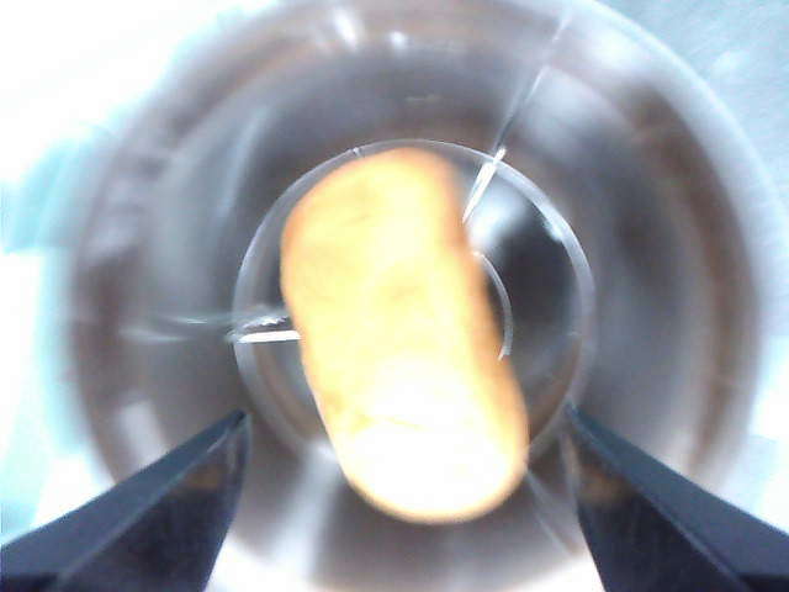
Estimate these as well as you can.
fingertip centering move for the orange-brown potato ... left 0 centimeters, up 2 centimeters
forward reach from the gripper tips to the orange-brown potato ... 1 centimeter
